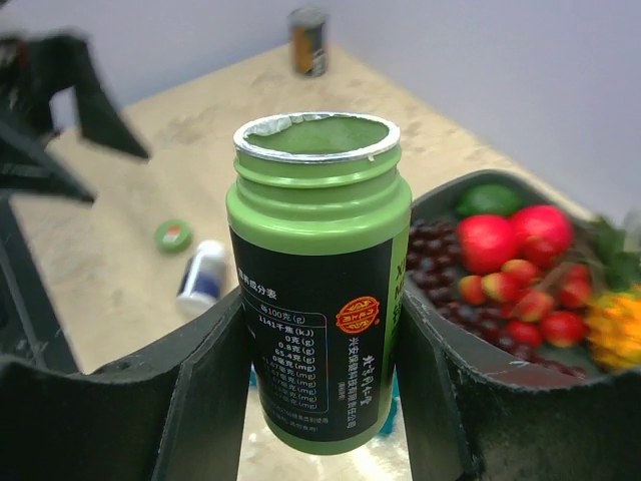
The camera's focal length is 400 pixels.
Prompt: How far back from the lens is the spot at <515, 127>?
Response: 25.4 inches.

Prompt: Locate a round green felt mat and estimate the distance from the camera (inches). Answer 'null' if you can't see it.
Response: null

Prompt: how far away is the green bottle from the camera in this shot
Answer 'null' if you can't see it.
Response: 3.8 inches.

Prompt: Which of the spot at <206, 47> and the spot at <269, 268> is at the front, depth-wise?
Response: The spot at <269, 268>.

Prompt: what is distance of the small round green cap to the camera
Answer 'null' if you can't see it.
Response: 22.0 inches.

